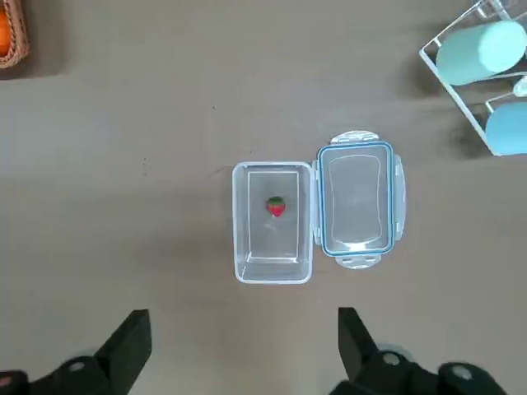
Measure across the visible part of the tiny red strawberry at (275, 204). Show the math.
Physical size ≈ 3.7 cm
Edges: (275, 197), (275, 217)
Apparent size = 217 - 197 = 20 px
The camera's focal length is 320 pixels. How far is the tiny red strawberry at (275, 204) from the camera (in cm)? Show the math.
Distance = focal length * physical size / apparent size = 320 * 3.7 / 20 = 59.2 cm
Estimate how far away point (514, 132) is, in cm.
45.5
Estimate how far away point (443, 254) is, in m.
0.580
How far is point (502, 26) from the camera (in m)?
0.366
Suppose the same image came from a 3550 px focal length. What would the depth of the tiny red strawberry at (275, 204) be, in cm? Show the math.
Distance = focal length * physical size / apparent size = 3550 * 3.7 / 20 = 656.8 cm
